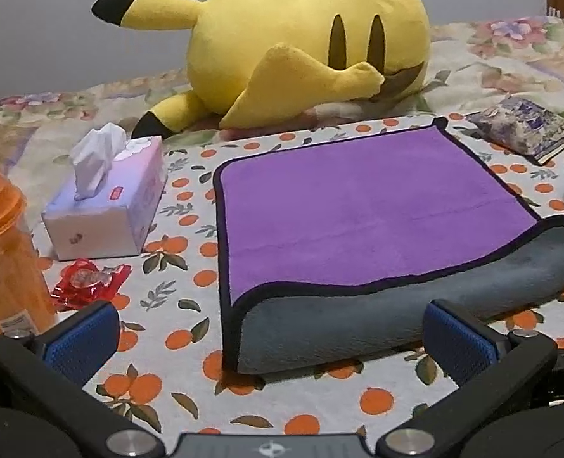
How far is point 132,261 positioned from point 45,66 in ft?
5.18

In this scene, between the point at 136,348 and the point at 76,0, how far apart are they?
1629 mm

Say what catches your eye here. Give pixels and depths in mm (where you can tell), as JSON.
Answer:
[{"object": "orange-print cloth", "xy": [181, 213], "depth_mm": 488}, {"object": "tissue box", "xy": [111, 200], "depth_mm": 407}, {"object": "yellow plush", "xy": [289, 42]}, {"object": "purple towel", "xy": [365, 219], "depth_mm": 436}, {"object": "red wrapper", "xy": [89, 282], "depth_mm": 378}, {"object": "purple packet", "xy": [523, 127], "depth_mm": 508}]

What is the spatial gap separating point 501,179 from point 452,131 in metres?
0.14

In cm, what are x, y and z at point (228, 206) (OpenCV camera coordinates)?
(-5.5, -2.3, 47.9)

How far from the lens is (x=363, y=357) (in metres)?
0.31

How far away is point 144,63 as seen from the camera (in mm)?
1676

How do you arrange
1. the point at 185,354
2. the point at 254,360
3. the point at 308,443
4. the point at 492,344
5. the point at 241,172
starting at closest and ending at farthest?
the point at 308,443, the point at 492,344, the point at 254,360, the point at 185,354, the point at 241,172

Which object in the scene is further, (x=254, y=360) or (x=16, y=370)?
(x=254, y=360)

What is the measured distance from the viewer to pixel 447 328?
0.13 m

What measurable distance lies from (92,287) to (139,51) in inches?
59.47

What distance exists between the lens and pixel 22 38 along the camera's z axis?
5.032 ft

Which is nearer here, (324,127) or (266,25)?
(266,25)

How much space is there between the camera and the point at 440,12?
5.521 feet

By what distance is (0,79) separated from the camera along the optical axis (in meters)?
1.61

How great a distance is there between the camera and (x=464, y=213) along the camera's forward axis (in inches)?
16.63

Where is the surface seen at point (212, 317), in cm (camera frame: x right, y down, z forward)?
(-5.3, 6.8, 35.5)

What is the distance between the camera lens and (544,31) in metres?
0.94
